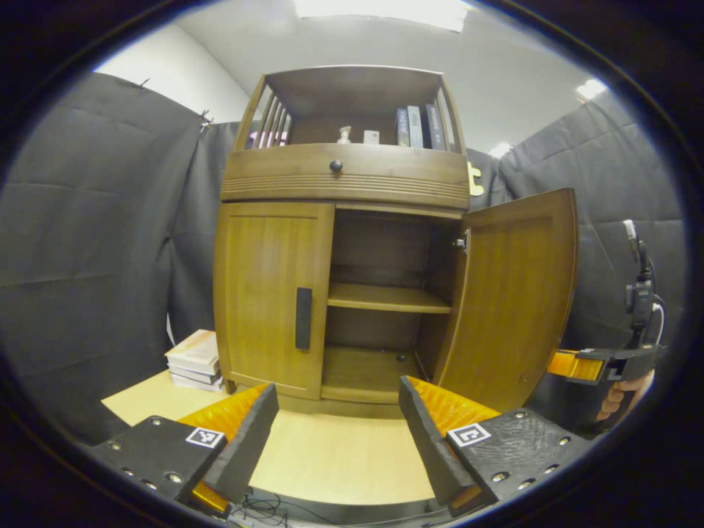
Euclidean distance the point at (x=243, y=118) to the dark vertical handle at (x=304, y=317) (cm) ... 67.4
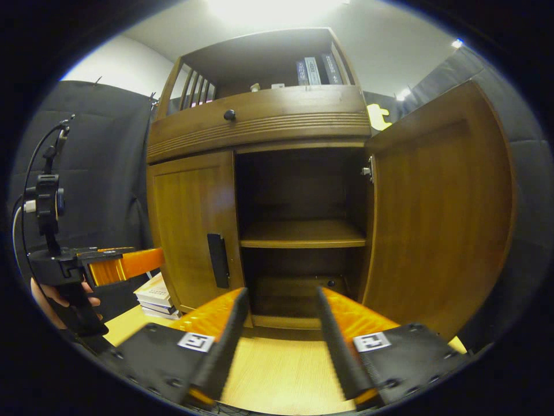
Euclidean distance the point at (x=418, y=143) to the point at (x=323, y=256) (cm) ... 62.0
